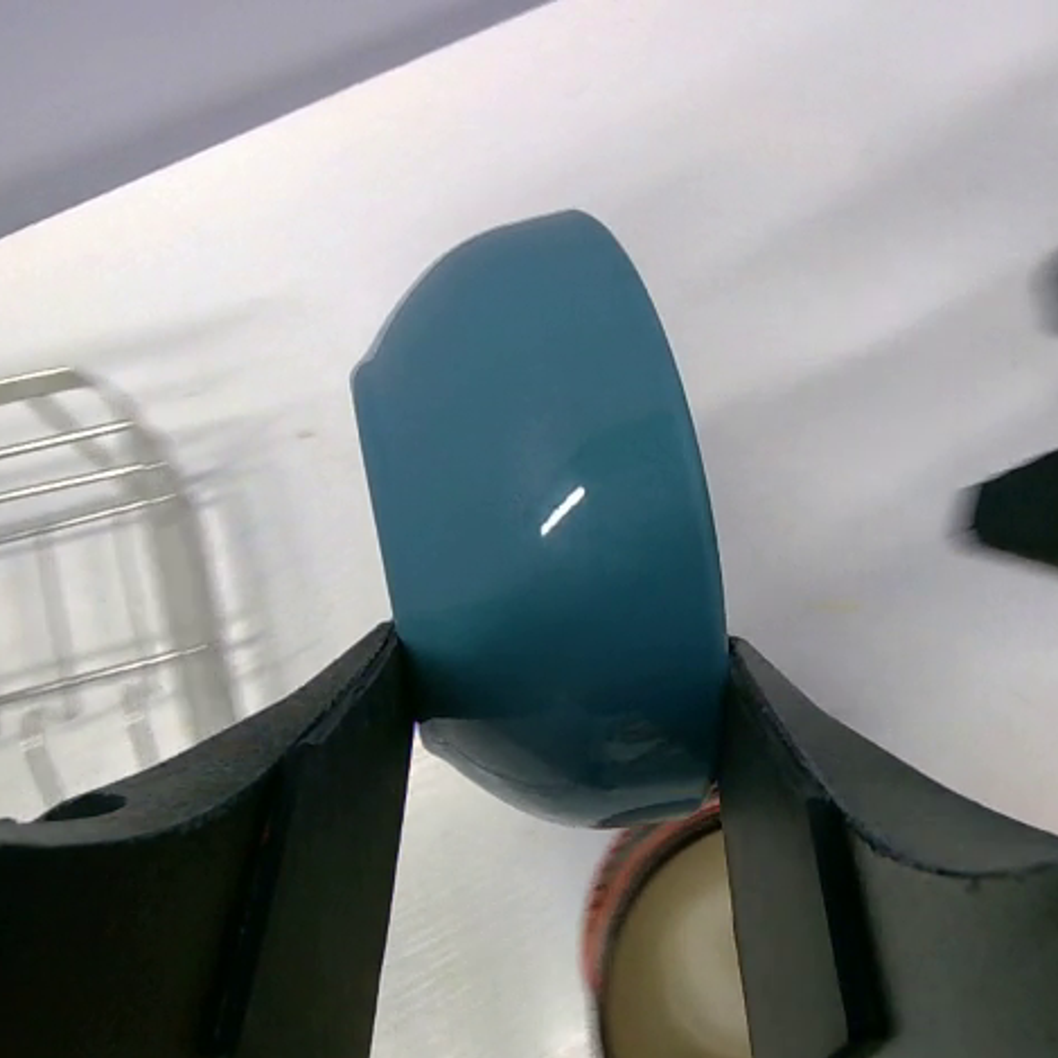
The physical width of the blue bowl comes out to 48 mm.
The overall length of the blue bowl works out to 97 mm.
